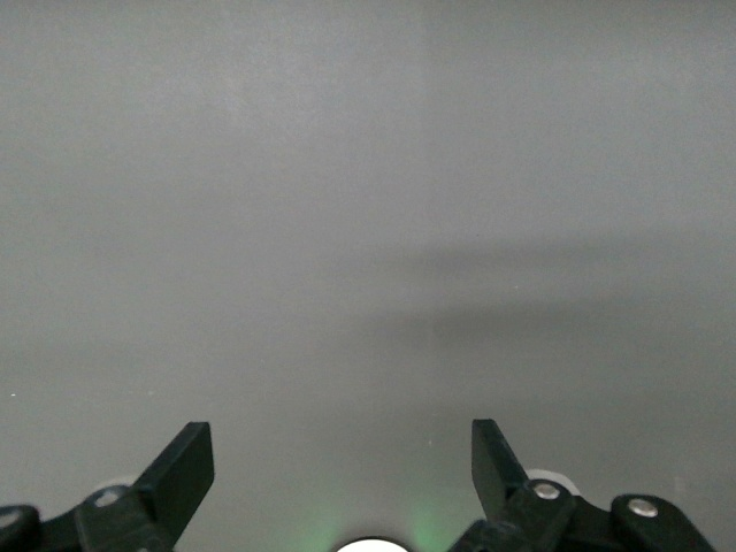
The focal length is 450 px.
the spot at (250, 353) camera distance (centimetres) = 58.1
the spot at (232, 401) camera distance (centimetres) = 60.1
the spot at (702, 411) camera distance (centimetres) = 60.6
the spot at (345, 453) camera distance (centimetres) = 62.4
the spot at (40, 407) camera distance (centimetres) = 60.4
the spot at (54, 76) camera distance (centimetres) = 48.6
